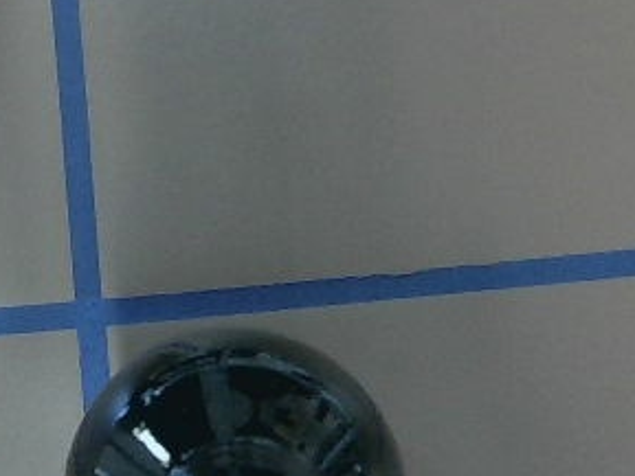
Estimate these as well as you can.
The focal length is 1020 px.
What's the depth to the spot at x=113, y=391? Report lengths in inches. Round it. I'd say 8 in.
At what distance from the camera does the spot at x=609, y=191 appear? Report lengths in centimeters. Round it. Close to 39 cm.
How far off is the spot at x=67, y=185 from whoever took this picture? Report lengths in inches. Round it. The camera is 14 in from the spot at x=67, y=185.
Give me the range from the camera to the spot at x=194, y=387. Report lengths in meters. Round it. Around 0.20 m.
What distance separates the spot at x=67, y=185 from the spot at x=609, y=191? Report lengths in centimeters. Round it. About 20 cm apart.
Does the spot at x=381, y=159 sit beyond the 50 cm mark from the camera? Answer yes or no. No.
